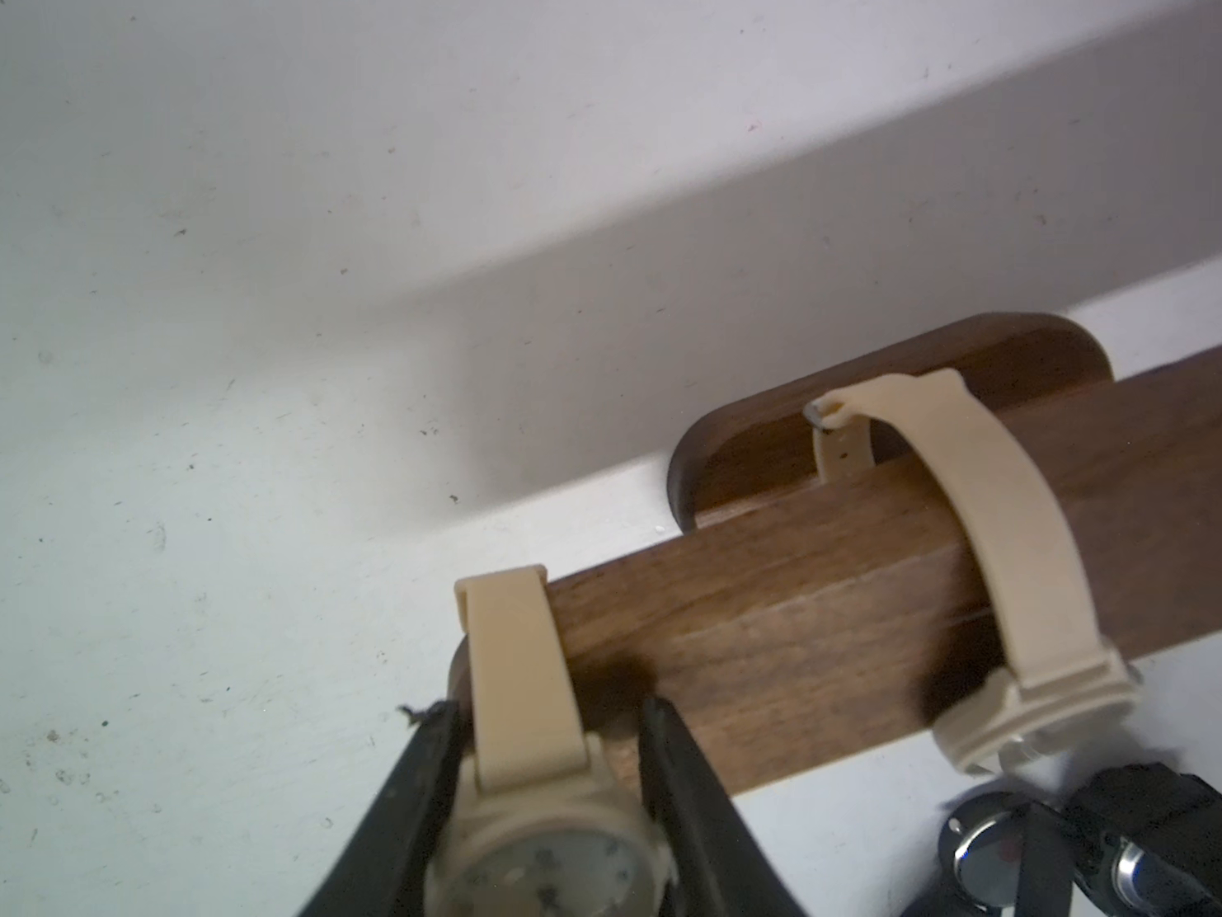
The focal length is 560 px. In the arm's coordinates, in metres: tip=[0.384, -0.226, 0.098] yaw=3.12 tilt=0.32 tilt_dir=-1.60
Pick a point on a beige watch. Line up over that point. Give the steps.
Beige watch: pixel (552, 843)
Where the gripper would land: (556, 729)
Gap right in the picture ≈ -0.001 m
Gap up in the picture ≈ 0.006 m (as if seen from straight overhead; perspective puts the point's pixel below the landing spot)
Picture right, in the arm's axes = (cos(yaw), sin(yaw)) = (cos(3.12), sin(3.12)) = (-1.000, 0.022)
Picture up, in the arm's axes = (-sin(yaw), cos(yaw)) = (-0.022, -1.000)
Move = gap right · picture right + gap up · picture up = -0.001 · (-1.000, 0.022) + 0.006 · (-0.022, -1.000) = (0.001, -0.006) m
Target = tip + move = (0.384, -0.226) + (0.001, -0.006) = (0.385, -0.232) m
Length of the move = √(0.001² + (-0.006)²) = 0.006 m
Lined up already (within 0.02 m)? 0.006 < 0.02, so yes
